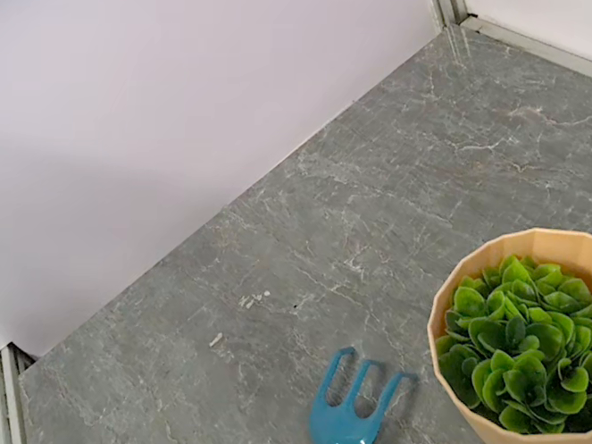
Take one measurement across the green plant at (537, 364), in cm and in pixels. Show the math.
Physical span ≈ 10.3 cm
Opposite edges: (504, 428), (582, 279)
Span in pixels = √((582 − 504)² + (428 − 279)²) = 168 px
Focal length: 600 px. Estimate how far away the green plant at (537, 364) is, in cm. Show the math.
Distance from the camera = focal length × physical span ÷ span in pixels = 600 × 10.3 ÷ 168 = 36.8 cm
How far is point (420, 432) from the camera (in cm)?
47.7
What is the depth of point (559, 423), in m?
0.329
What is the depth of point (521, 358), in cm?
34.4
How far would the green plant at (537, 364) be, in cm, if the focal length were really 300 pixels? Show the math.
Distance from the camera = focal length × physical span ÷ span in pixels = 300 × 10.3 ÷ 168 = 18.4 cm
